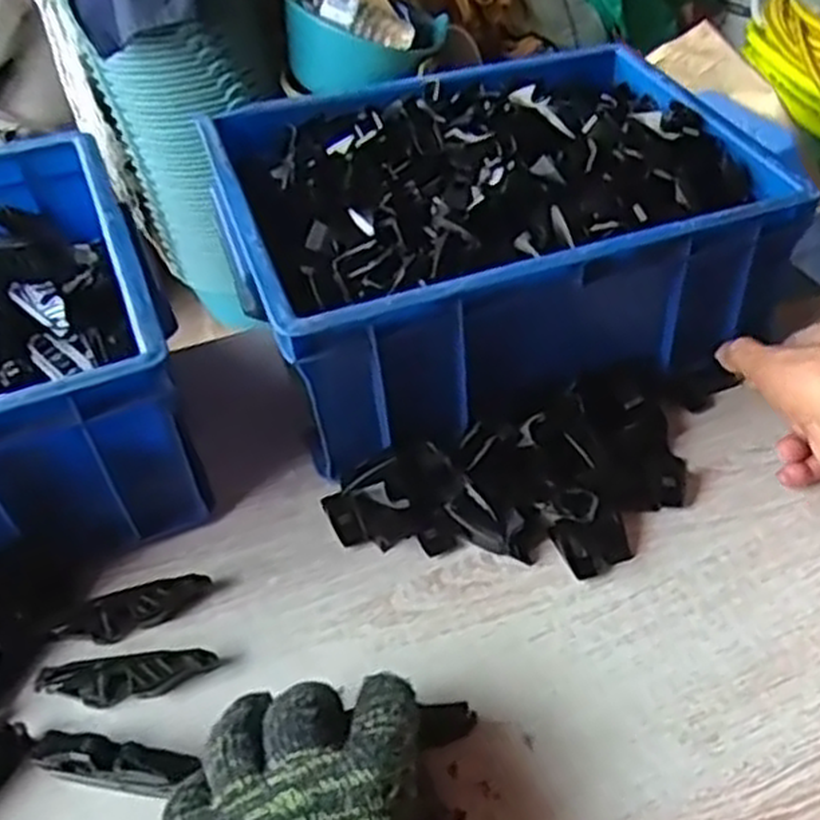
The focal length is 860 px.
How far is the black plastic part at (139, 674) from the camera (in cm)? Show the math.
Endpoints: (35, 688), (223, 664)
Real span ≈ 9.2 cm
Apparent span = √((223 − 35)² + (688 − 664)²) = 190 px
Depth = focal length × real span ÷ apparent span = 860 × 9.2 ÷ 190 = 41.6 cm
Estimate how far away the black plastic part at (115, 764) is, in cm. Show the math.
Endpoints: (31, 744), (188, 776)
Real span ≈ 7.3 cm
Apparent span = √((188 − 31)² + (776 − 744)²) = 160 px
Depth = focal length × real span ÷ apparent span = 860 × 7.3 ÷ 160 = 39.2 cm
